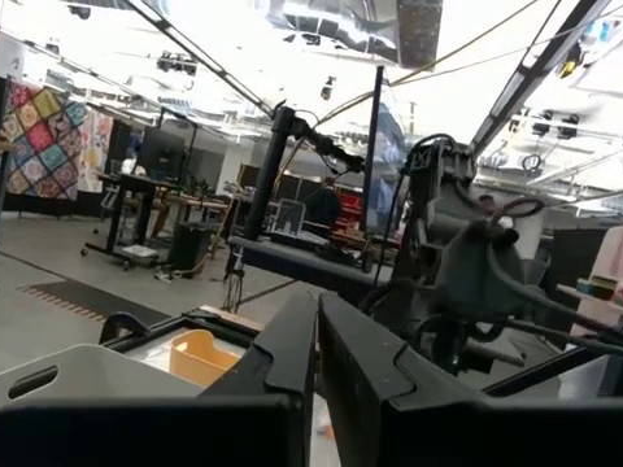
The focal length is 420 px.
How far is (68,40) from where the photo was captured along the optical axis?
5087 millimetres

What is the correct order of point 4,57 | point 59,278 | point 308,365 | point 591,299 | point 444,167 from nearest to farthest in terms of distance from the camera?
point 308,365 → point 444,167 → point 591,299 → point 59,278 → point 4,57

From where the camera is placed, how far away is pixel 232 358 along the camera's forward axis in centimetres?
61.9

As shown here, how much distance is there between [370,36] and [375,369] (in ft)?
13.722

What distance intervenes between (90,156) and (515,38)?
5135 millimetres

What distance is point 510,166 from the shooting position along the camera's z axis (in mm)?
5012

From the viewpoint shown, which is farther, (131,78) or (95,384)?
(131,78)

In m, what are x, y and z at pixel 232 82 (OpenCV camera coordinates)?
(-0.933, -1.784, 4.913)

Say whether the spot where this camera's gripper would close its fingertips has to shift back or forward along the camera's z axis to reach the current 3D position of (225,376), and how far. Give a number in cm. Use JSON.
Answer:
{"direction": "back", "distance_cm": 4.6}

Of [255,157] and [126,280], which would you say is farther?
[255,157]

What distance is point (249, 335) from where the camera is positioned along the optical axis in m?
0.807

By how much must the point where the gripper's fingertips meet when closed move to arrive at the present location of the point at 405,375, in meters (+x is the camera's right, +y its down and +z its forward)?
(0.013, 0.002, -0.044)

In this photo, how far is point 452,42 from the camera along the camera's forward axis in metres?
3.733

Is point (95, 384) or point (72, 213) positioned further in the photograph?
point (72, 213)

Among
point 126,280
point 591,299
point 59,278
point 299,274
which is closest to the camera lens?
point 299,274

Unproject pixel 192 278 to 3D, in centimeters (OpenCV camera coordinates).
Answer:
(-128.8, 48.4, 445.8)

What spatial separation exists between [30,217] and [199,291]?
109.44 inches

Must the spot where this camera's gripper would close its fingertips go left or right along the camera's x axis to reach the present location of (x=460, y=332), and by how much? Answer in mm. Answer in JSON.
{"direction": "right", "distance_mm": 122}

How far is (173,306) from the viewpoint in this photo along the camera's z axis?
3469mm

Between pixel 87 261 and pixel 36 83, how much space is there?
2.558 metres

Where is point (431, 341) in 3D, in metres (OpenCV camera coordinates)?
(0.099, 0.091, 0.359)

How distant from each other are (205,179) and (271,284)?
5.133 ft

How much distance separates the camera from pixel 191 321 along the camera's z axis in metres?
0.788

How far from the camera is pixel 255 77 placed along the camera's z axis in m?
5.034

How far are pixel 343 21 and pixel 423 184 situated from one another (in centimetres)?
362.3

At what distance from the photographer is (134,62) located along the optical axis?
5192mm

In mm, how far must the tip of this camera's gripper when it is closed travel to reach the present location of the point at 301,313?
20
